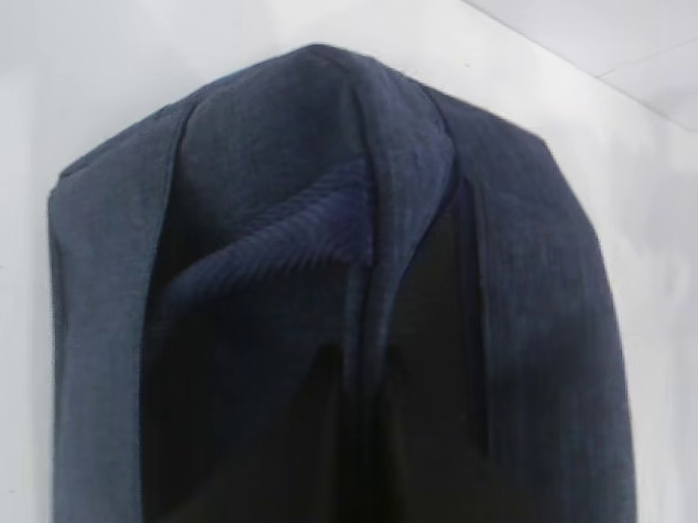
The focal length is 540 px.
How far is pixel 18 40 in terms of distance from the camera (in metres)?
0.242

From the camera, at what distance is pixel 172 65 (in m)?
0.291

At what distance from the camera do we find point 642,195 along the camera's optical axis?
0.604 meters

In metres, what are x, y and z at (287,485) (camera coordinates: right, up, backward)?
(-0.008, -0.028, -0.070)

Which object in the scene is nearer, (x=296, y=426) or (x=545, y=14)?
(x=296, y=426)

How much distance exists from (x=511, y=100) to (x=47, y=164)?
0.381 m

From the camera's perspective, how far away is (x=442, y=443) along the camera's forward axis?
0.081 meters

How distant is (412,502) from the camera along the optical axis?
0.066 meters

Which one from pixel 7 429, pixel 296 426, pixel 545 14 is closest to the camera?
pixel 296 426

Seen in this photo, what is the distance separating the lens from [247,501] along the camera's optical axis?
0.066m

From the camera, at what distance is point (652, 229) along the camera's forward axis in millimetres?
607

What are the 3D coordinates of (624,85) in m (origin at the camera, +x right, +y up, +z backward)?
(0.307, 0.196, -0.603)

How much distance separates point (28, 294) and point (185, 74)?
5.51 inches

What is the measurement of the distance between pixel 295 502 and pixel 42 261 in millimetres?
217

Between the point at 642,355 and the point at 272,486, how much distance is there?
1.905 feet

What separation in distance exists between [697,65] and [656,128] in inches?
4.01

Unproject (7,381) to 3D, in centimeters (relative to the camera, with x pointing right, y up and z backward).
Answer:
(-14.1, -4.9, -22.7)

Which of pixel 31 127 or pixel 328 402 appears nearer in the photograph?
pixel 328 402

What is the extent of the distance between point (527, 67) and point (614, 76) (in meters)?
0.145

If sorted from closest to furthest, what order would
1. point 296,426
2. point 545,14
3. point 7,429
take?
point 296,426 < point 7,429 < point 545,14

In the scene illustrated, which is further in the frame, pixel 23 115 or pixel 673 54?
pixel 673 54

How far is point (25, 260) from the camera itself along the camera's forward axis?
0.235 m

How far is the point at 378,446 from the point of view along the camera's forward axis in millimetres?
86
